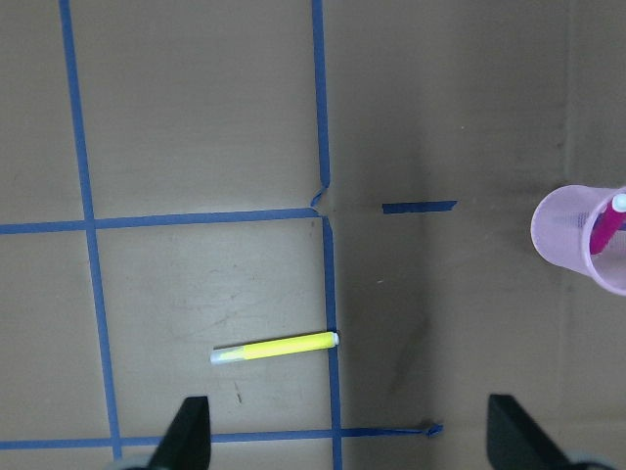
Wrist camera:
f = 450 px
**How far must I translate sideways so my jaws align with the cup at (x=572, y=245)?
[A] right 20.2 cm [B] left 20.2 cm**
[A]

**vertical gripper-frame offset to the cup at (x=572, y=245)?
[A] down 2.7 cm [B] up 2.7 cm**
[B]

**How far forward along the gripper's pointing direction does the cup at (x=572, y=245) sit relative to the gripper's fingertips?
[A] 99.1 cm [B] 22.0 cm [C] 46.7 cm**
[B]

